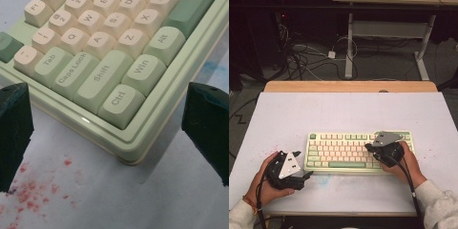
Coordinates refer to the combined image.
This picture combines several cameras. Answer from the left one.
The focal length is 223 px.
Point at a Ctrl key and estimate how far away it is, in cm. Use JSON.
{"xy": [119, 98], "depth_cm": 11.9}
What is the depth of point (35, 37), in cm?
15.6
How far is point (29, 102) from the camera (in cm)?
10.4
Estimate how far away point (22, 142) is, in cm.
9.6
